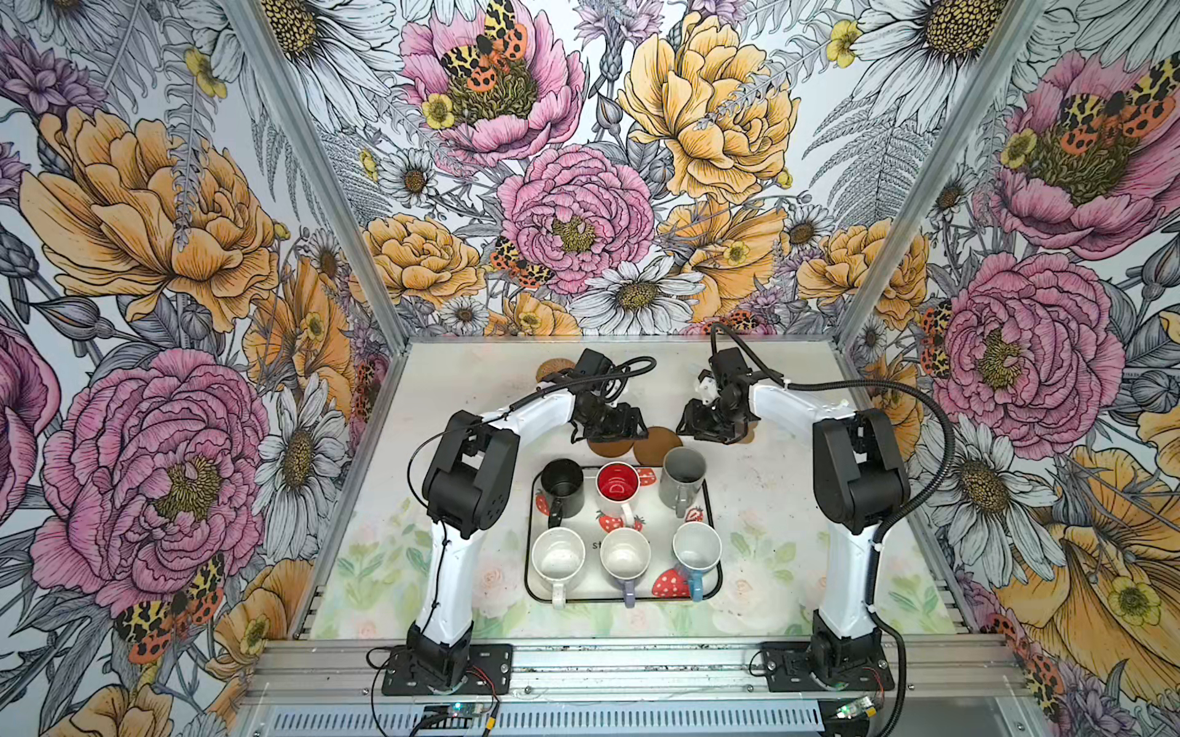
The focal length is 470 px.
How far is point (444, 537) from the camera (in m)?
0.59
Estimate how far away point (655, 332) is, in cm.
128.4
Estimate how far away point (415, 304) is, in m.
1.21
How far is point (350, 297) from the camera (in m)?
1.06
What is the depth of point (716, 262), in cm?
111.4
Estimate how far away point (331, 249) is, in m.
0.99
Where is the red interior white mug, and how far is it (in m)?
(617, 483), 0.949 m
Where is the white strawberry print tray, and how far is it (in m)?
(657, 521), 0.929 m
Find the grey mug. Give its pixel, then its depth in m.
(680, 483), 0.841 m
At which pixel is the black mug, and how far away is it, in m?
(562, 481), 0.933 m
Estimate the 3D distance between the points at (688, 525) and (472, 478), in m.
0.41
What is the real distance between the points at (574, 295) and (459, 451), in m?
0.69
